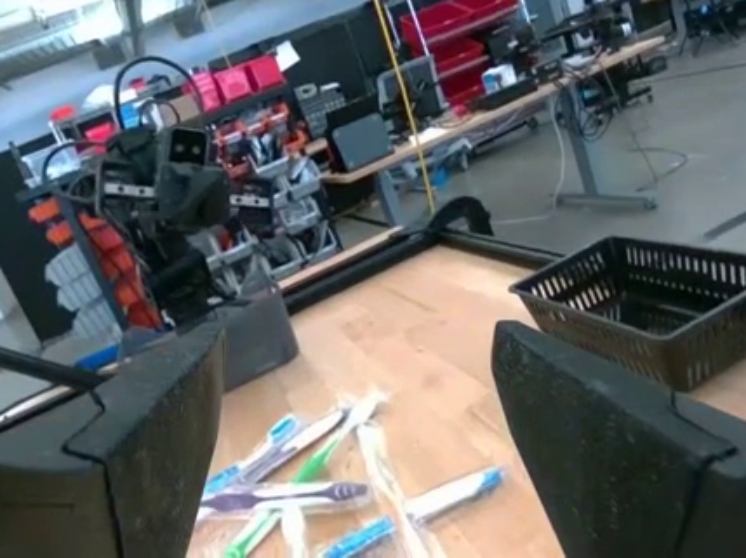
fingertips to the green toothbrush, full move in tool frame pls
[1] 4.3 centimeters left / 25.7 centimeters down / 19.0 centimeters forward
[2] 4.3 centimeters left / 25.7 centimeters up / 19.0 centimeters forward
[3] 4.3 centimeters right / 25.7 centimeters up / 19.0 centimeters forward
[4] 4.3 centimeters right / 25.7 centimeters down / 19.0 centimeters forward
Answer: [1]
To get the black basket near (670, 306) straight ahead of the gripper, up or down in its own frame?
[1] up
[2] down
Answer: [2]
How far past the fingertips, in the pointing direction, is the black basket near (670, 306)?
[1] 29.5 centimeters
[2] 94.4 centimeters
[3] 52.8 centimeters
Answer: [1]
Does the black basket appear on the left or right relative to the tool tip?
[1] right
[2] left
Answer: [1]
